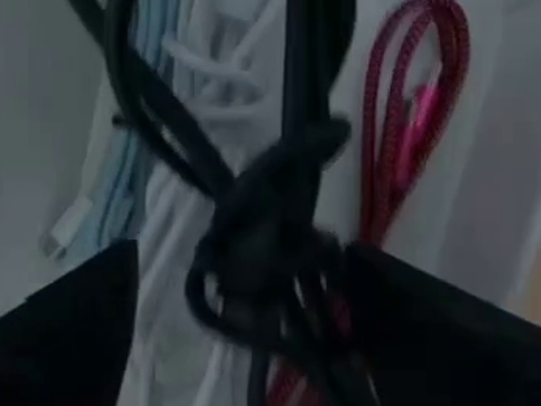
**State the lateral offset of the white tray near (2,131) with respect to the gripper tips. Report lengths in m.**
Left 0.067 metres

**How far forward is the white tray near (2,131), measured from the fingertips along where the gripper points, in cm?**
4.0 centimetres

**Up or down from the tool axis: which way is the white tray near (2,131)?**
Up

